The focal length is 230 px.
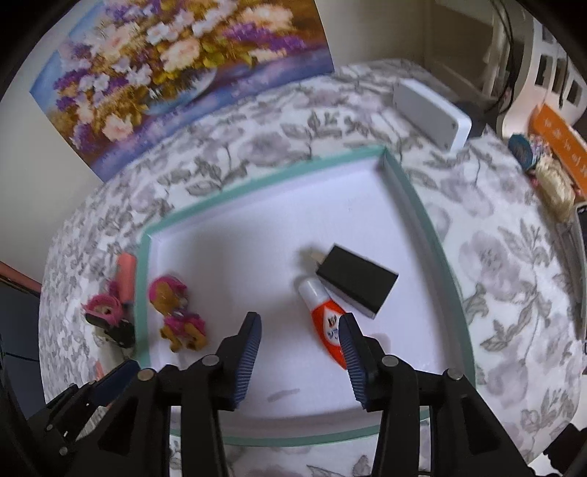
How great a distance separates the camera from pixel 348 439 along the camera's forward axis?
0.113 m

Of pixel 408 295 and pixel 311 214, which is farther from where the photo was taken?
pixel 311 214

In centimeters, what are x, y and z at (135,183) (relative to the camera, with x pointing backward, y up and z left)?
(-32.7, 14.2, 30.4)

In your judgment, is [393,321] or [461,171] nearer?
[393,321]

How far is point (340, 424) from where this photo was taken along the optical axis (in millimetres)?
142

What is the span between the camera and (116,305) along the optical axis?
0.204m

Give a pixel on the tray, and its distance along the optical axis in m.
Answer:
[411, 190], 0.169 m

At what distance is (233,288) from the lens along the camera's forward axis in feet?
0.663

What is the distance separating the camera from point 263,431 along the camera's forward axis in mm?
152

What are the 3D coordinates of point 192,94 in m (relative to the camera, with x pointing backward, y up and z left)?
(-0.294, 0.296, 0.190)

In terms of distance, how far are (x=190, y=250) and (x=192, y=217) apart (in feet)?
0.121

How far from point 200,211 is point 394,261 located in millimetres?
198

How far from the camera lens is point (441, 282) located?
0.151 metres

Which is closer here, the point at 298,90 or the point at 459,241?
the point at 459,241

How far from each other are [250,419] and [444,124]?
13.93 inches

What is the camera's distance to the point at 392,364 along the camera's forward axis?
7.0 centimetres

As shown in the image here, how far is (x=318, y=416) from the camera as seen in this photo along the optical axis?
148 millimetres

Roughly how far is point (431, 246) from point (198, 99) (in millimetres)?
429
